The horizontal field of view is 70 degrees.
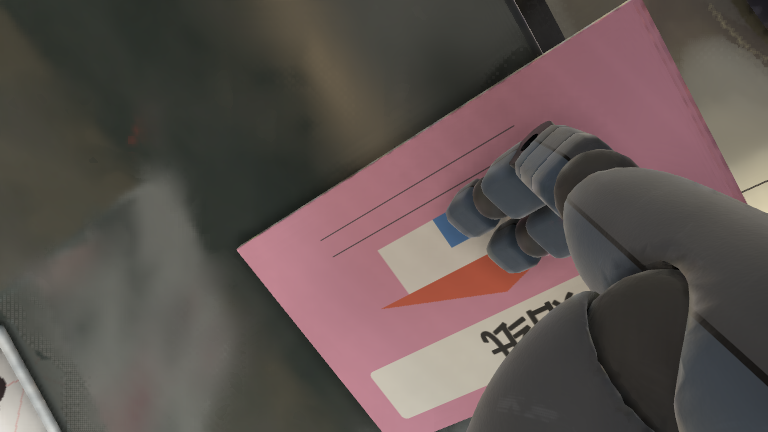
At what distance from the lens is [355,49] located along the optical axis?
8.36 inches

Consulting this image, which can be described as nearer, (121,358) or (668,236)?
(668,236)

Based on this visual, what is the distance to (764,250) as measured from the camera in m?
0.062

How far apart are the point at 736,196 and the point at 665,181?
0.145 m

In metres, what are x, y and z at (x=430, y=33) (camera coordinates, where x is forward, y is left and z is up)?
(0.206, -0.017, 0.068)

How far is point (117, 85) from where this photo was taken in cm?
23.5

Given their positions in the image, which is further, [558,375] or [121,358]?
[121,358]

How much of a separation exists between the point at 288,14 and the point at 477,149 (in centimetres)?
8.9

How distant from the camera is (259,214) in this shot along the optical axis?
24.7 centimetres

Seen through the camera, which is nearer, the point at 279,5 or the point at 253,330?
the point at 279,5

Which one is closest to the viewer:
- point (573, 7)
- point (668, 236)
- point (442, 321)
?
point (668, 236)

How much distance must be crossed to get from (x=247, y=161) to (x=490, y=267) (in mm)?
114

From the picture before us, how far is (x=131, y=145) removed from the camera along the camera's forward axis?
0.803 ft

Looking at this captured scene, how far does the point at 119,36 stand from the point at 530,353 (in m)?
0.219

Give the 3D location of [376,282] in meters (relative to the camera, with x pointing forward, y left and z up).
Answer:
(0.246, 0.003, -0.030)

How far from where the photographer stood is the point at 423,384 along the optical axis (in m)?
0.263

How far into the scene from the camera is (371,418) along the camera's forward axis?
10.90 inches

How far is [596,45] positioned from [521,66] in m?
0.026

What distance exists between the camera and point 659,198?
0.083m

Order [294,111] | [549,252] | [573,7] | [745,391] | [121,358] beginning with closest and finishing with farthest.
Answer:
[745,391] → [549,252] → [294,111] → [121,358] → [573,7]

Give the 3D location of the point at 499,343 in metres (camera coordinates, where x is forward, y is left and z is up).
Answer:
(0.247, -0.052, -0.057)

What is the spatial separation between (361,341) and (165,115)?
134 millimetres

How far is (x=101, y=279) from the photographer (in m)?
0.276
